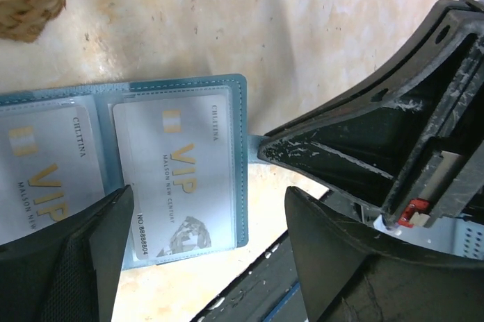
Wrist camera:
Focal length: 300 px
the white credit card at <173, 131> est. width (centimeters): 5.7
depth of the card holder (centimeters): 12.1
physical length of the white credit card at <173, 131> (centimeters): 8.5
the white credit card at <173, 131> depth (from camera) (centimeters): 15.0
